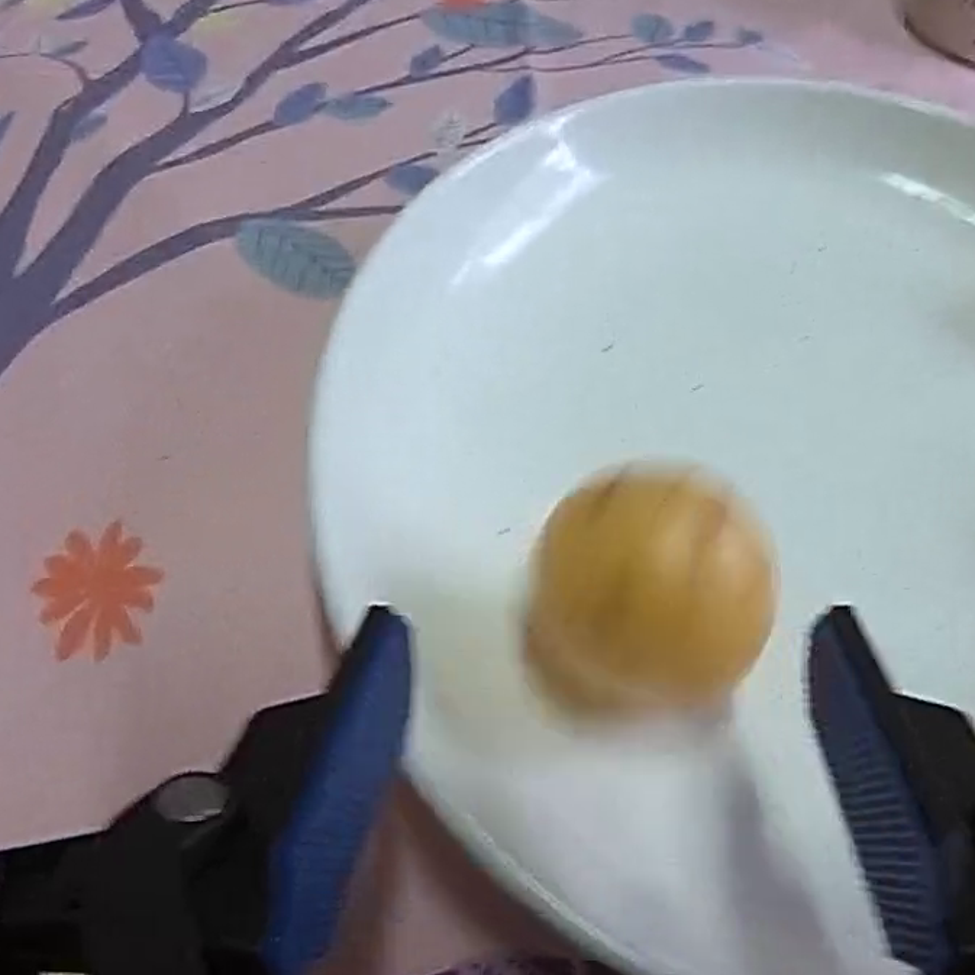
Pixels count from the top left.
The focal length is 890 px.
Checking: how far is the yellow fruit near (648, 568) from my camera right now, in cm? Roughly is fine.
Approximately 14 cm.
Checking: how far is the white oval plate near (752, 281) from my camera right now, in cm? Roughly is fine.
Approximately 24 cm.
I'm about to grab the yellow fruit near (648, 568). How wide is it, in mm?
I'd say 40 mm.
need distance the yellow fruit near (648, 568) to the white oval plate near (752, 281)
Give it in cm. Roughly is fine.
Roughly 12 cm in a straight line.
